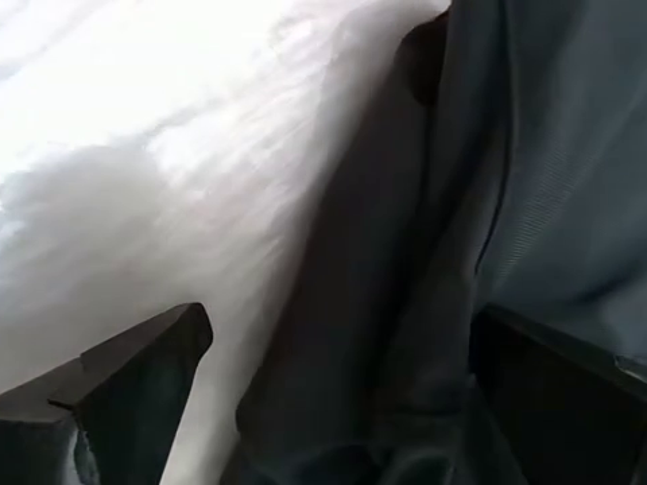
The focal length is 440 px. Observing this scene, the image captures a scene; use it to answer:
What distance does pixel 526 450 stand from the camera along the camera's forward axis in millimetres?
85

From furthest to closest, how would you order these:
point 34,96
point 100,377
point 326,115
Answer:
point 326,115 > point 34,96 > point 100,377

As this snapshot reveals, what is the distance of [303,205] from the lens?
125mm

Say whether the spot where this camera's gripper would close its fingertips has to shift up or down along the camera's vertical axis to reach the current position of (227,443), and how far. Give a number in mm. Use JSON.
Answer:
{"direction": "down", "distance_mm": 38}

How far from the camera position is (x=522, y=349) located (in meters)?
0.086

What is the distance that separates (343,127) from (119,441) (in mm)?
98

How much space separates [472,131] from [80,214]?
0.096 metres

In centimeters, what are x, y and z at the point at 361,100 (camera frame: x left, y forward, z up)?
(-1.1, 13.1, 4.2)

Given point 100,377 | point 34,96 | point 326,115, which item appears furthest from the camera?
point 326,115

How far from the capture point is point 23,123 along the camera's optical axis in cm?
9.0

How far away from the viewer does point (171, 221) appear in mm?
108

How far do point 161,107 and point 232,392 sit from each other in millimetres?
80

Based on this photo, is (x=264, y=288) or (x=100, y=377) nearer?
(x=100, y=377)

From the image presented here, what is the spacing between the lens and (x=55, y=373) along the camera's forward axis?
65mm

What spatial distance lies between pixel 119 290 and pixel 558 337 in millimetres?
96

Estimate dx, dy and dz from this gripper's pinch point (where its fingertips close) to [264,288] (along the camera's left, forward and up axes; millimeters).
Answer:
(18, 13, 7)

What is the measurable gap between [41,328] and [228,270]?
0.047 m

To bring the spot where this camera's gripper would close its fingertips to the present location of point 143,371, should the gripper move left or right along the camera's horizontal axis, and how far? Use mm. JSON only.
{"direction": "left", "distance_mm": 33}

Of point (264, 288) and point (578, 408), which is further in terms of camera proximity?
point (264, 288)

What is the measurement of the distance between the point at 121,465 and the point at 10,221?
6.0 cm

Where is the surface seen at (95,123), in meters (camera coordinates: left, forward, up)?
(0.053, 0.097, 0.028)

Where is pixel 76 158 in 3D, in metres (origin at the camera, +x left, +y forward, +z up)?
(0.057, 0.096, 0.019)

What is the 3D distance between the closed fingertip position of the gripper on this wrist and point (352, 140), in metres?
0.055

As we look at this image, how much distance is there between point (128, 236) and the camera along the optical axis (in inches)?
4.07

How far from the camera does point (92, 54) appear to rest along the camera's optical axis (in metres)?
0.095

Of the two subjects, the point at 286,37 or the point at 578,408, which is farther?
the point at 286,37

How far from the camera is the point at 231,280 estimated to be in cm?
11.8
